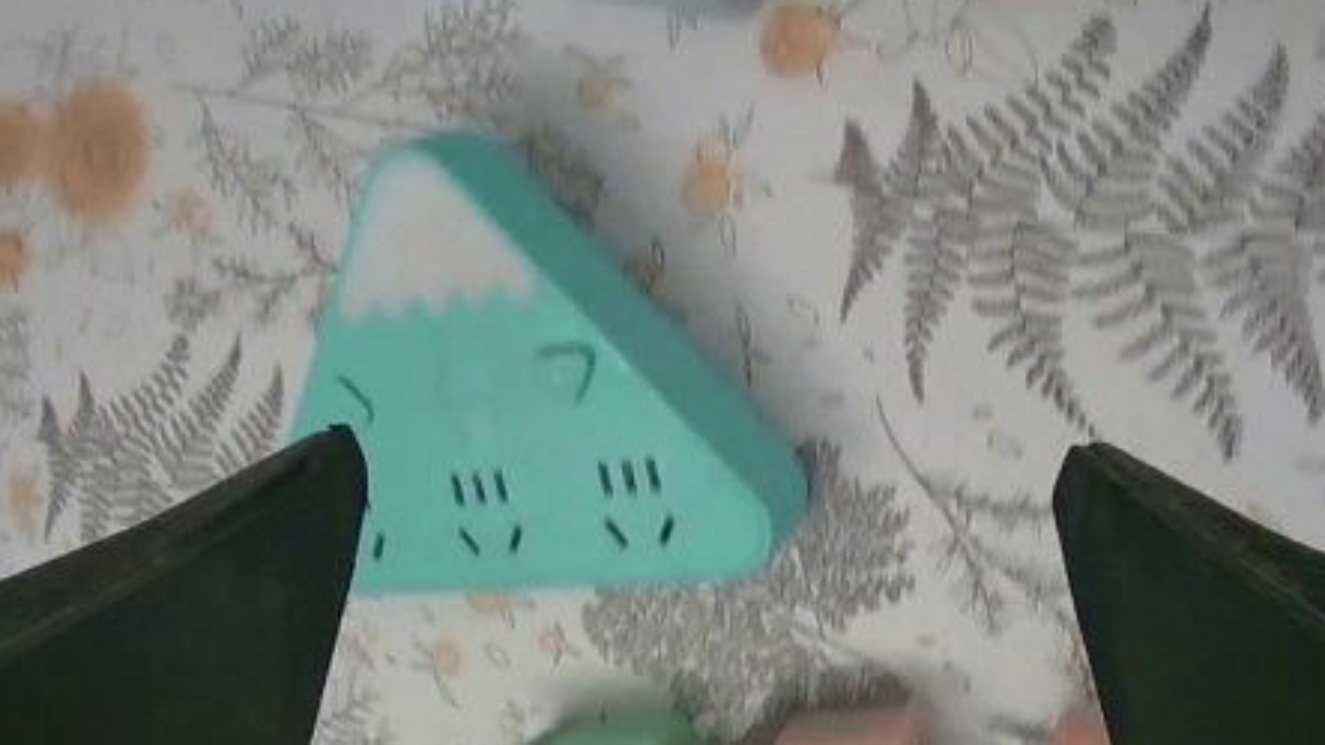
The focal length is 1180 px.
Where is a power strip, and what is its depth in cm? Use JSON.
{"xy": [551, 438], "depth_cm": 28.6}
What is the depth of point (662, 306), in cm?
31.5
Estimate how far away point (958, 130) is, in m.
0.29
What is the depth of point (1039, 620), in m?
0.28
